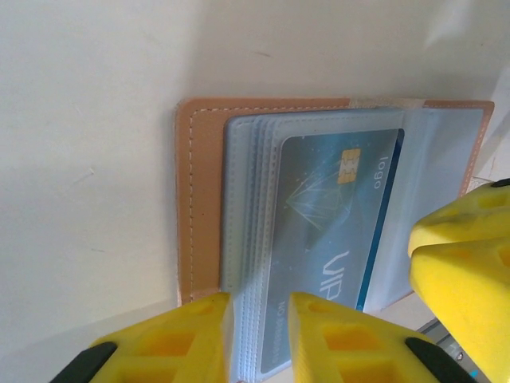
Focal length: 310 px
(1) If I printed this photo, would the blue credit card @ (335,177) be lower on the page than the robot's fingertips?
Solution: No.
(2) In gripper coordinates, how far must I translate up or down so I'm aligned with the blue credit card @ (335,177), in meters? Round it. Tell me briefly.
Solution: Shift 0.03 m up.
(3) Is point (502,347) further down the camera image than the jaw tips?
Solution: Yes.
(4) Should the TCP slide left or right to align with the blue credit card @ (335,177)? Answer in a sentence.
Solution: With respect to the fingers, the blue credit card @ (335,177) is located on the right.
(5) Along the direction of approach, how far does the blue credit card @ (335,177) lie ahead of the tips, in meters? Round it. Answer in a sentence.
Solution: The axial distance from the jaws to the blue credit card @ (335,177) is 0.02 m.
